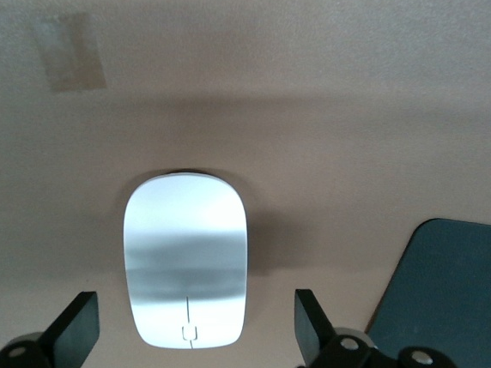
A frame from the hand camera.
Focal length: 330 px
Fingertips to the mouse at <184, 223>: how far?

1.5 in.

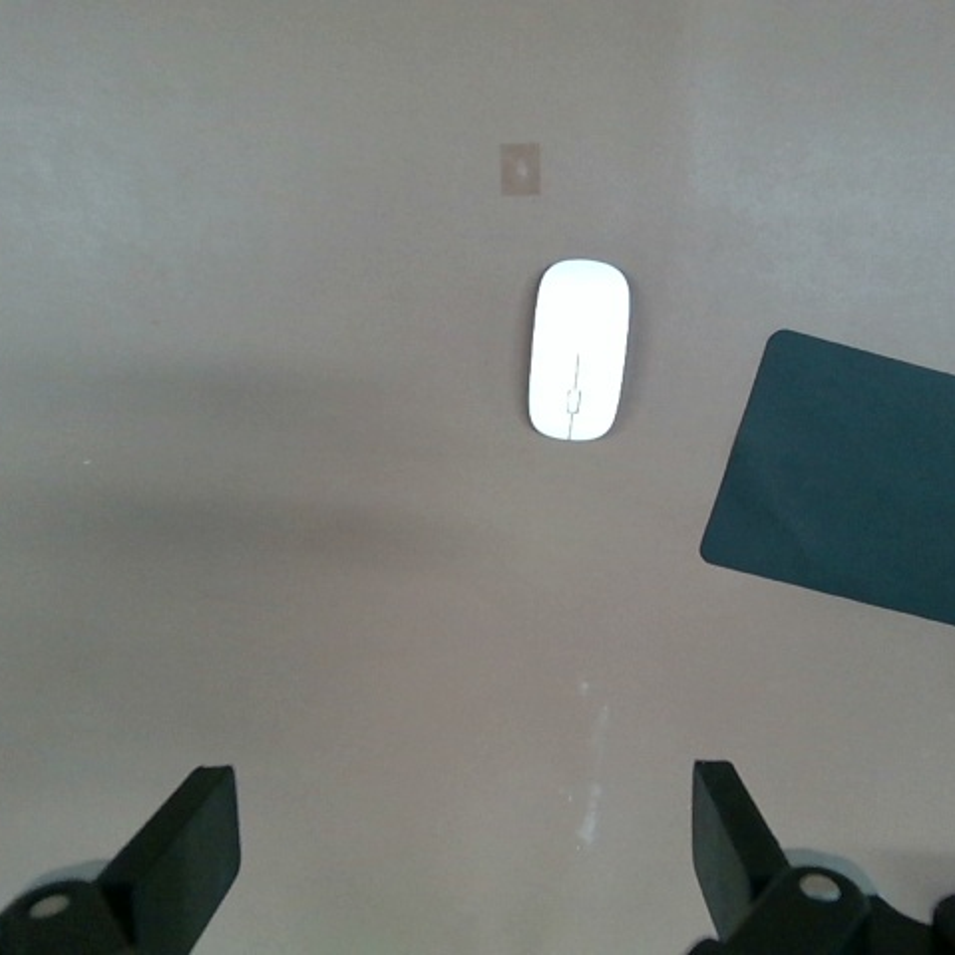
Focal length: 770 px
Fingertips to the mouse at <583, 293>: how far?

14.2 in.

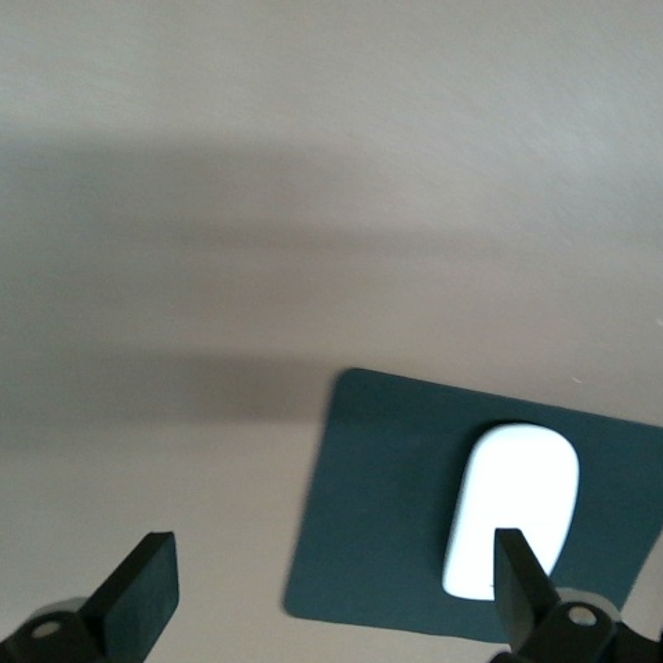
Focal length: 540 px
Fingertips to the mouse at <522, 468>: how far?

5.4 in.

